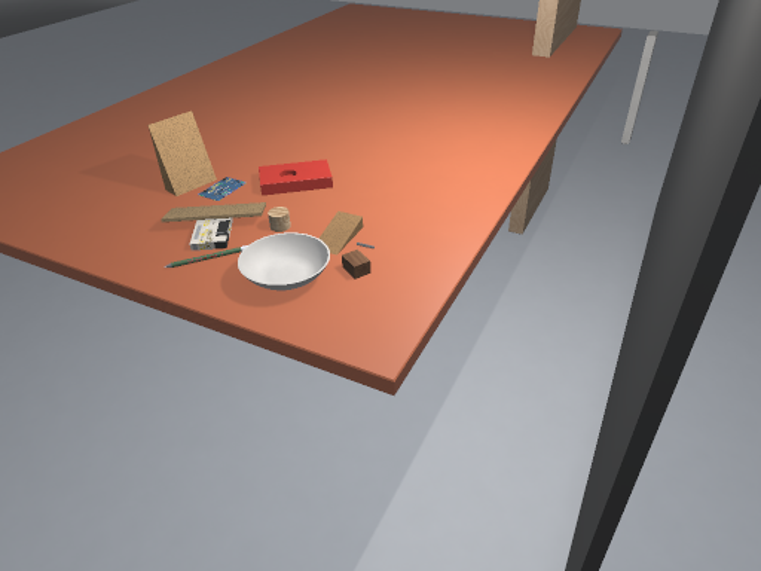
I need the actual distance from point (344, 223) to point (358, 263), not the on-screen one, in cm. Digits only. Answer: 13.8
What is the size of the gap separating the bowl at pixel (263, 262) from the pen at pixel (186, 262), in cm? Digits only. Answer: 4.2
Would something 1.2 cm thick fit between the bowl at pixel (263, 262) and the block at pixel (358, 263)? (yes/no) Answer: yes
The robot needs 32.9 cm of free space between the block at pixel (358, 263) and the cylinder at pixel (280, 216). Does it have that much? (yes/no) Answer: no
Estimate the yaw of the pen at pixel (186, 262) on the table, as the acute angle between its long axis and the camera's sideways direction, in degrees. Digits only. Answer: 23
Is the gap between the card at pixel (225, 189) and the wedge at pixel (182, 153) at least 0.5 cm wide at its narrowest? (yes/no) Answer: yes
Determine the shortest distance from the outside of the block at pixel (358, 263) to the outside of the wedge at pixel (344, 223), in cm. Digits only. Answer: 3.6
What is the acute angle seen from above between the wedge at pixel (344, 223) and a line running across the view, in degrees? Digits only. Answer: 64
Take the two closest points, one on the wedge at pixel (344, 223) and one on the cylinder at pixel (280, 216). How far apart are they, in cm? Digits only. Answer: 7.0
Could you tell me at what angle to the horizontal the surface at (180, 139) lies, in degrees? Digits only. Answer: 73
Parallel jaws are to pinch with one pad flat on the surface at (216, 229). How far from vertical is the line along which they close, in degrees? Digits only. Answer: 0
